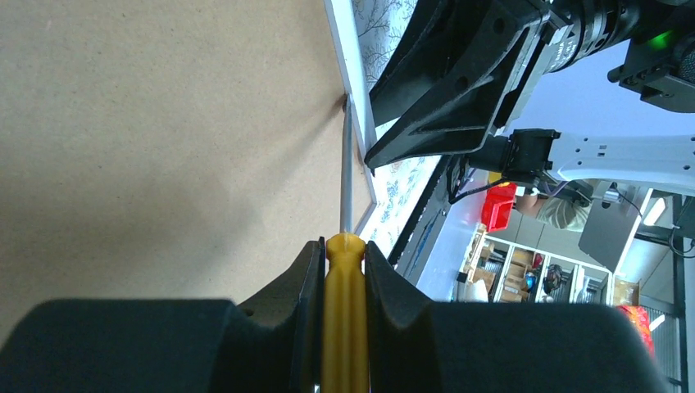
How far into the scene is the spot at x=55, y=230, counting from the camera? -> The depth of the spot at x=55, y=230 is 0.090 metres.
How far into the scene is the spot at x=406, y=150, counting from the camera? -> The depth of the spot at x=406, y=150 is 0.234 metres.
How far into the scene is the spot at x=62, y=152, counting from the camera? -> The depth of the spot at x=62, y=152 is 0.087 metres.
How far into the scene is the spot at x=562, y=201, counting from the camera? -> The depth of the spot at x=562, y=201 is 1.442 metres.
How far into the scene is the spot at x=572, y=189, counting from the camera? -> The depth of the spot at x=572, y=189 is 1.382 metres.
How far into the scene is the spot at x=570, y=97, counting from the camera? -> The depth of the spot at x=570, y=97 is 0.779 metres.
